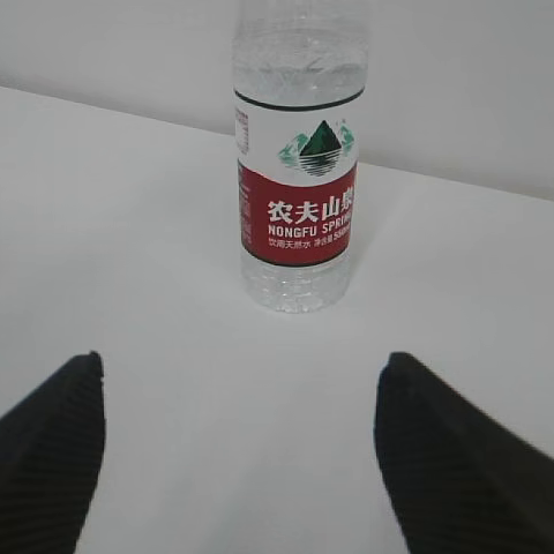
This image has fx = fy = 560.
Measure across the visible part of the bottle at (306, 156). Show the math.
Real size ≈ 5.8 cm
Opposite edges: (239, 156), (357, 156)
Size in the image = 357 − 239 = 118 px
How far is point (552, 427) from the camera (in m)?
0.255
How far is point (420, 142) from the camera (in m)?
0.456
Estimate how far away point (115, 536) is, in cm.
22.4
